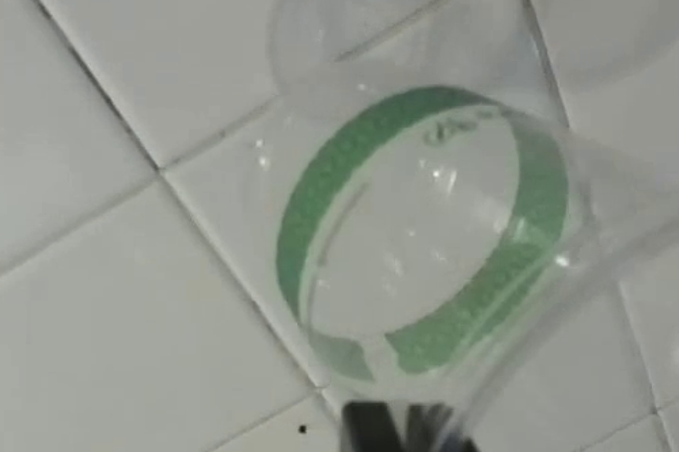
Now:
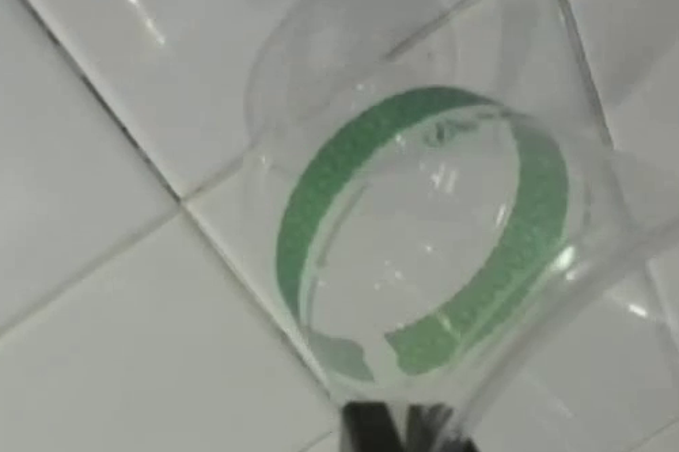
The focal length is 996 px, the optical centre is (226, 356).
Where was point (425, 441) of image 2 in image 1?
on the gripper
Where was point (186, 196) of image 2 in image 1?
[165, 165]
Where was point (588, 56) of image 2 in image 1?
[553, 62]
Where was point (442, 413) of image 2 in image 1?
on the gripper
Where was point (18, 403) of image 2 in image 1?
[2, 348]
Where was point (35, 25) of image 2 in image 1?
out of view
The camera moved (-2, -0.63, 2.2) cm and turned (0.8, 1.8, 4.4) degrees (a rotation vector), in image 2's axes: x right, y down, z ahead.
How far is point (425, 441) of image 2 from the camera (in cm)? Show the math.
In image 1: it moves with the camera, so can't triangulate
Depth ≈ 15.5 cm
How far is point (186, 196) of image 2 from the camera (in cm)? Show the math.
In image 1: (165, 165)
Lens distortion: small
Without the rotation = (165, 165) rotated by (-0.8, -1.8, -4.4) degrees = (120, 185)
Disparity in x = 120 - 186 = -66 px
Pixels from centre = 120 - 226 = -106 px
Depth = (focal length × move right - pixels from centre × move ahead) / disparity = (996 × (-2) - (-106) × 2.2) / (-66) = (-1992 - (-233.2)) / (-66) = -1758.8 / (-66) = 26.6 cm
